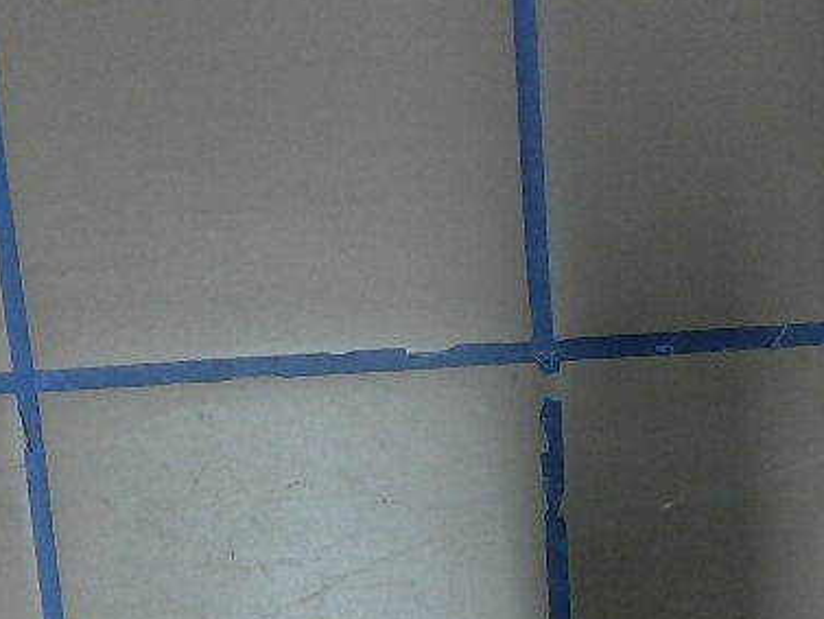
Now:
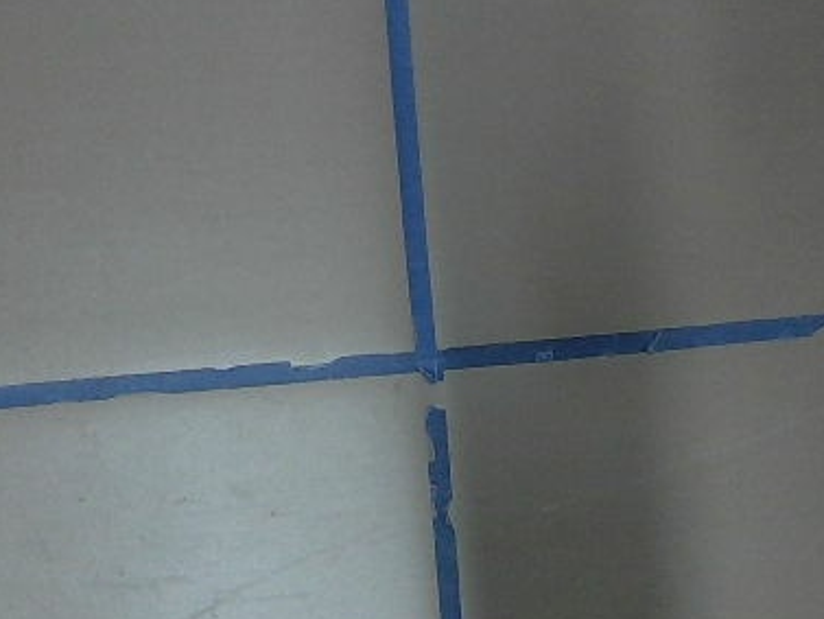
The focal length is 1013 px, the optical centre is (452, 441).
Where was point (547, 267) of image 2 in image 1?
[670, 258]
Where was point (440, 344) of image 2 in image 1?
[557, 335]
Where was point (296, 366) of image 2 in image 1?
[411, 353]
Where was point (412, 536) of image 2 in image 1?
[522, 529]
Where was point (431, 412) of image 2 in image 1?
[546, 403]
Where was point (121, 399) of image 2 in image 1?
[238, 381]
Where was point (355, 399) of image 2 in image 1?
[469, 387]
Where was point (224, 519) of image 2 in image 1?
[334, 504]
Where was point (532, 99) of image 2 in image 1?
[661, 86]
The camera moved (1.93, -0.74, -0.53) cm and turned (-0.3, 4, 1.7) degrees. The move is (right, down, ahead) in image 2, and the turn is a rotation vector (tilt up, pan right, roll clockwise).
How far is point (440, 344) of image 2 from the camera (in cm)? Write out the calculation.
Match in image 1: (557, 335)
Lens distortion: small
Corrected for the turn = (557, 335) rotated by (0.3, -4, -1.7) degrees = (483, 328)
Disparity in x = 483 - 440 = 43 px
Pixels from centre = 483 - 452 = 31 px
Depth = (focal length * move right - pixels from centre * move ahead) / disparity = (1013 * 1.93 - 31 * (-0.53)) / 43 = (1955.09 - (-16.43)) / 43 = 1971.52 / 43 = 45.8 cm
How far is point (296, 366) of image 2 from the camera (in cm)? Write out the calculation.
Match in image 1: (411, 353)
Lens distortion: small
Corrected for the turn = (411, 353) rotated by (0.3, -4, -1.7) degrees = (337, 349)
Disparity in x = 337 - 296 = 41 px
Pixels from centre = 337 - 452 = -115 px
Depth = (focal length * move right - pixels from centre * move ahead) / disparity = (1013 * 1.93 - (-115) * (-0.53)) / 41 = (1955.09 - 60.95) / 41 = 1894.14 / 41 = 46.2 cm
